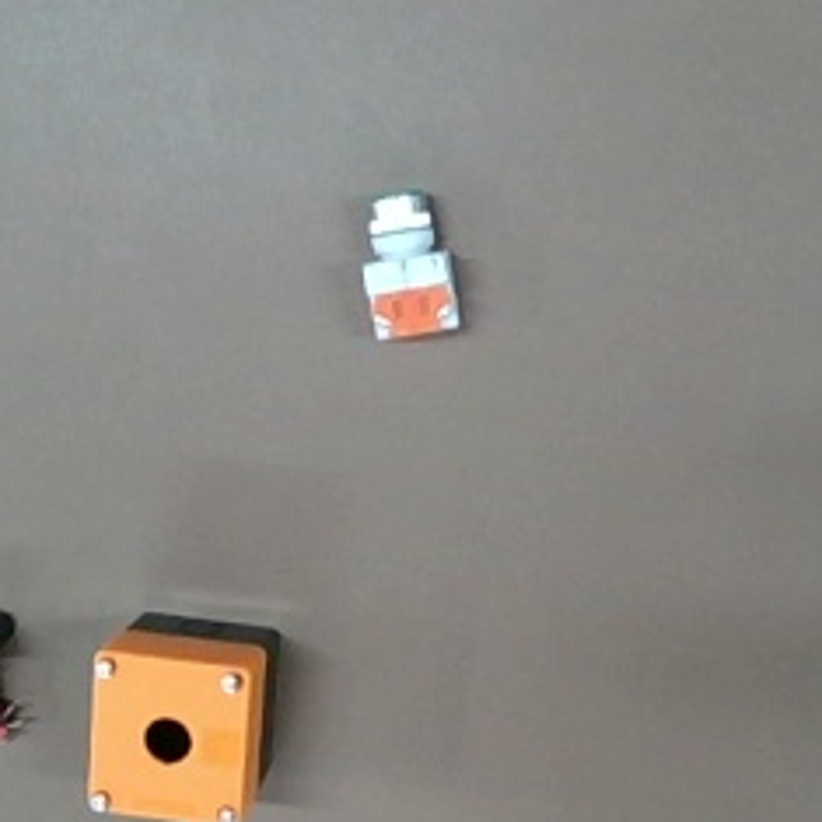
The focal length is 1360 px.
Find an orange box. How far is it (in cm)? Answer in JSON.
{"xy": [187, 687], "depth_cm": 60.3}
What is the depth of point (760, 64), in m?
0.593
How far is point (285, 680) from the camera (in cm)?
66.5
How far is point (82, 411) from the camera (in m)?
0.648
